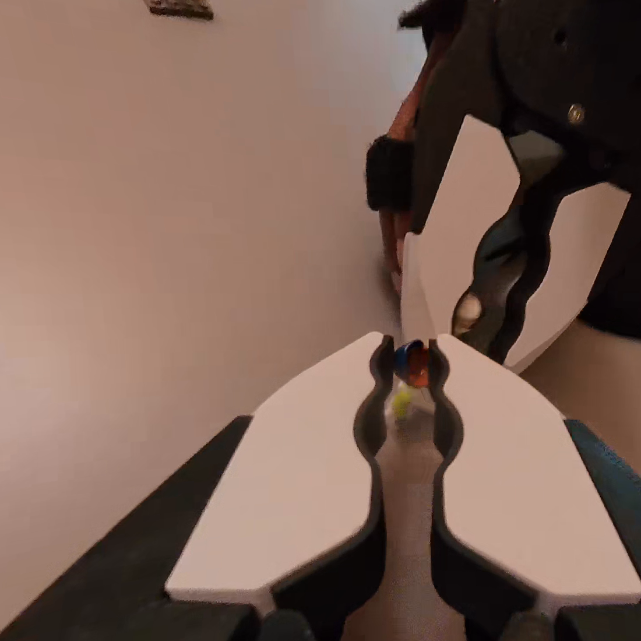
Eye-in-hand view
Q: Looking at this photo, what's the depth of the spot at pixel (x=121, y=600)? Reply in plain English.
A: The camera is 64 mm from the spot at pixel (x=121, y=600).
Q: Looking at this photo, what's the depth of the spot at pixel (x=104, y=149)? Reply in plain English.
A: The camera is 227 mm from the spot at pixel (x=104, y=149).
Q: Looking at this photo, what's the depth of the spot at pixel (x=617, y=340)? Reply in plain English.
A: The camera is 248 mm from the spot at pixel (x=617, y=340).
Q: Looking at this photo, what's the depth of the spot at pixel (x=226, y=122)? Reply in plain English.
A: The camera is 255 mm from the spot at pixel (x=226, y=122).
